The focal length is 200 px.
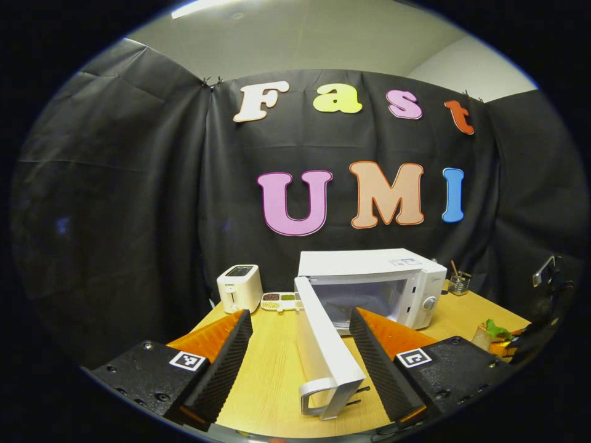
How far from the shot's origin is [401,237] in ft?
2.496

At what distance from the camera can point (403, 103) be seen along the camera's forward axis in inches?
28.30

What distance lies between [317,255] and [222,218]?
1.509ft

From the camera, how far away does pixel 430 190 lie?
73.3 centimetres

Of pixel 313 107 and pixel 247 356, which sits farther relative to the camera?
pixel 313 107

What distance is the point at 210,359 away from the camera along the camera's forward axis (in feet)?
0.233

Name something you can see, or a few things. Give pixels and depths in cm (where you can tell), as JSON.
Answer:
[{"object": "microwave door", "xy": [325, 351]}, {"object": "toaster", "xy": [239, 288], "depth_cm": 59.1}, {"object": "small dish", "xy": [279, 299], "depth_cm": 72.5}, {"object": "door handle", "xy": [315, 394]}]

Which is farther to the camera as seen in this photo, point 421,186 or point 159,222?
point 421,186

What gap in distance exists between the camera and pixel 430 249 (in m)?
0.755

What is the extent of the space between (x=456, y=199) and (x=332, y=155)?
65.9cm

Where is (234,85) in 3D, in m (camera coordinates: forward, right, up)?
(0.799, -0.340, 0.858)

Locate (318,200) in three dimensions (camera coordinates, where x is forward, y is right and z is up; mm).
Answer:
(789, 93, 98)

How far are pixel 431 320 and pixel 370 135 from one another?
88.1 cm

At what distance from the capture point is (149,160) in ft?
1.824

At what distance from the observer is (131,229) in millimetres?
495

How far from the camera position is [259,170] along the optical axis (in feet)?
2.649

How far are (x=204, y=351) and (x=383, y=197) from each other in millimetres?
816

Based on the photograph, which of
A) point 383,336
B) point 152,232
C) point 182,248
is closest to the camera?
point 383,336
